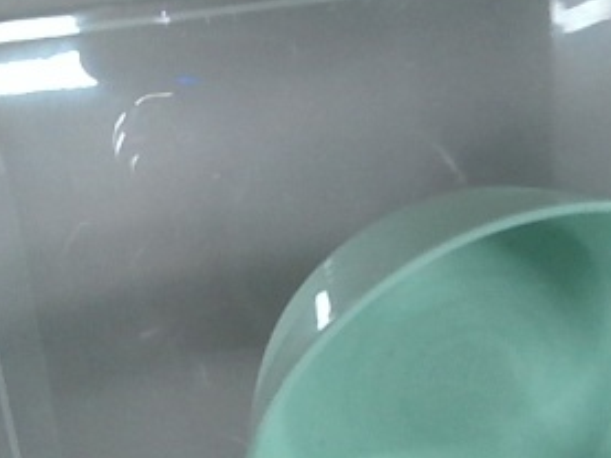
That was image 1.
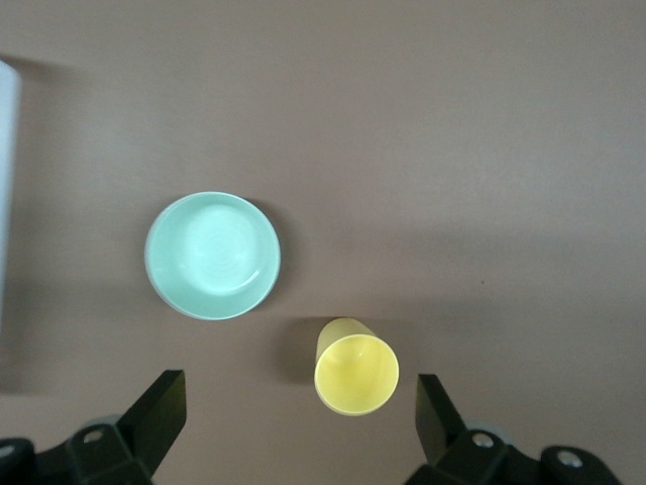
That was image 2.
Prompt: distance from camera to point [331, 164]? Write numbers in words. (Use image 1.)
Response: two hundred sixty-one millimetres

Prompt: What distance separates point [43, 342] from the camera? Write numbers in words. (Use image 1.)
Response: two hundred sixty-three millimetres

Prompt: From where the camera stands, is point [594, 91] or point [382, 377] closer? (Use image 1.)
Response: point [382, 377]

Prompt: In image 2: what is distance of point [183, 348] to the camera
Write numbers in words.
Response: four hundred ten millimetres

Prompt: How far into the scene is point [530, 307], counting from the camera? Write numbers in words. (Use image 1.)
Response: two hundred eight millimetres

